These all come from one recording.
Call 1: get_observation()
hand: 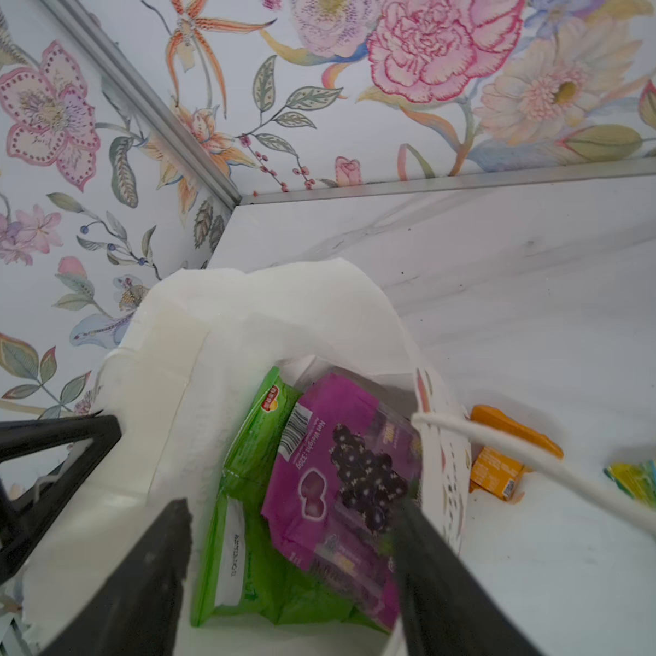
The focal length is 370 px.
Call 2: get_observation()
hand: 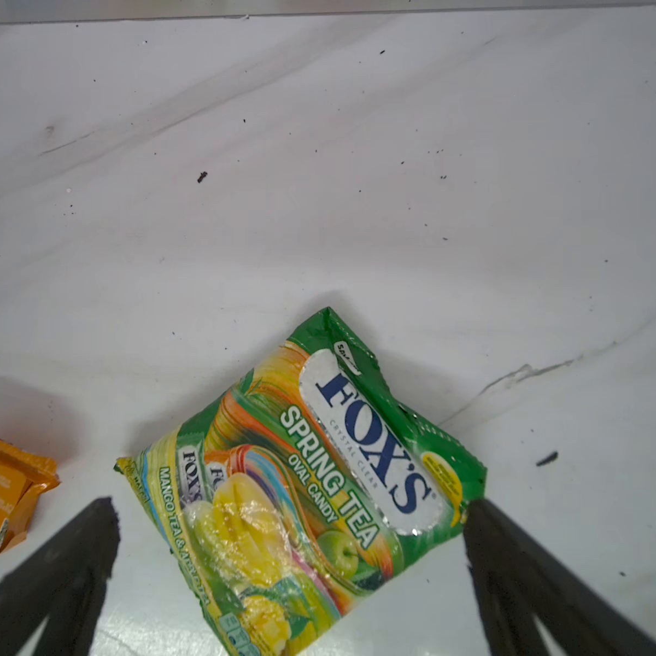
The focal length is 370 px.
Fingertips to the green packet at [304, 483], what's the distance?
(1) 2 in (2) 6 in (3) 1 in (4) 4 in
4
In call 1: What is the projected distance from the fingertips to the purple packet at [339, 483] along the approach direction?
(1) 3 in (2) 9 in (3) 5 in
3
